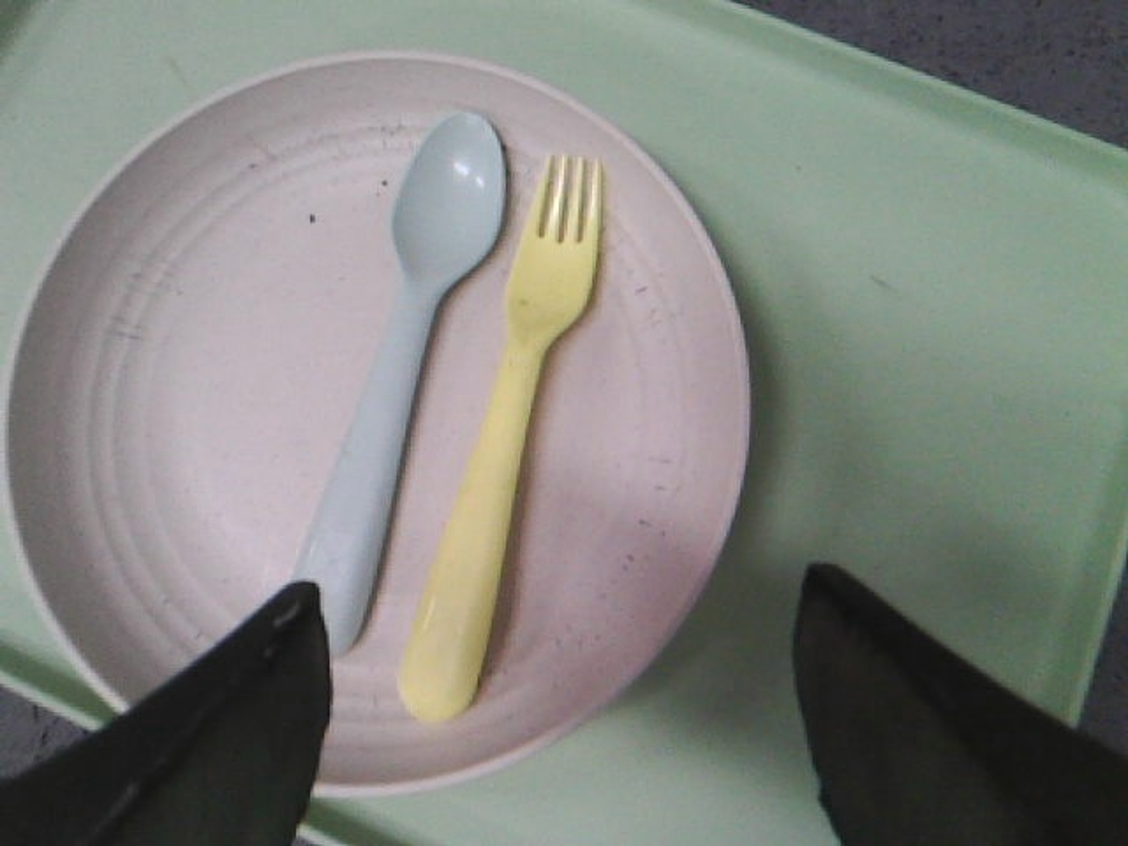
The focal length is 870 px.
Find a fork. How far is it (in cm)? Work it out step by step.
Position in the image: (557, 251)
Opposite edges: (424, 719), (586, 158)
Span in pixels = sqrt((586 - 424)^2 + (719 - 158)^2) = 584 px
Physical span: about 16.3 cm
Distance from the camera = focal length * physical span / span in pixels = 870 * 16.3 / 584 = 24.3 cm
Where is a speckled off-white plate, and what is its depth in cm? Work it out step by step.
Position in the image: (205, 318)
Opposite edges: (45, 276), (715, 556)
Span in pixels = sqrt((715 - 45)^2 + (556 - 276)^2) = 726 px
Physical span: about 19.6 cm
Distance from the camera = focal length * physical span / span in pixels = 870 * 19.6 / 726 = 23.5 cm
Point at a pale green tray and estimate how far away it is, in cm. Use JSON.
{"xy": [922, 242], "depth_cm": 26.8}
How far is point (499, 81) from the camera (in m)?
0.25
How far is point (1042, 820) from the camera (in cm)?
6.1
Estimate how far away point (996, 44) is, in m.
0.28
